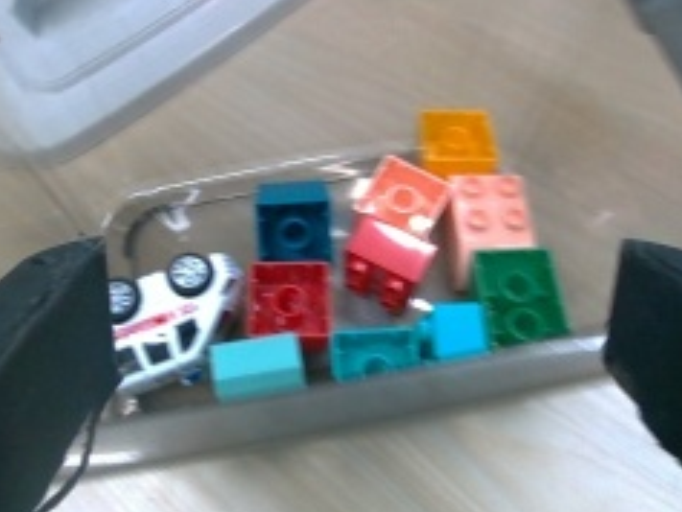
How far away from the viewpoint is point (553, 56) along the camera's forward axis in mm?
248

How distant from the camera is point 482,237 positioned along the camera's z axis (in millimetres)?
266

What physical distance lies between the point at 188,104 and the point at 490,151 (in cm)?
13.4

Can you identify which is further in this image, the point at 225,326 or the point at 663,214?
the point at 225,326

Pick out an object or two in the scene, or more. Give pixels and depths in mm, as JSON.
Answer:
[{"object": "small white toy car", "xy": [165, 314], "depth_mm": 224}]

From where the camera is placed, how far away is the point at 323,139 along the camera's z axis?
30.1cm

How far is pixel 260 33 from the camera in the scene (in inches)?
9.25

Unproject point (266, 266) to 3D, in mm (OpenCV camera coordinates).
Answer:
(-30, 4, 252)

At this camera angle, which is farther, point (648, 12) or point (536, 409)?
point (536, 409)

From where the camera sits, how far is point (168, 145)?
278mm

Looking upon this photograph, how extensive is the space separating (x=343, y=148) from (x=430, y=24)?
80 millimetres

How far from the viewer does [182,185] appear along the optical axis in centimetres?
29.7

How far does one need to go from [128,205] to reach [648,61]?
0.728 feet

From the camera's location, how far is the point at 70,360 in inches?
3.14

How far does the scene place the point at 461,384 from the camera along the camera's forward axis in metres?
0.13

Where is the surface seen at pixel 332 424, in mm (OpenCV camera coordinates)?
(-2, 34, 128)

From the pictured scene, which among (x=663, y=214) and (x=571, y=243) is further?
(x=571, y=243)
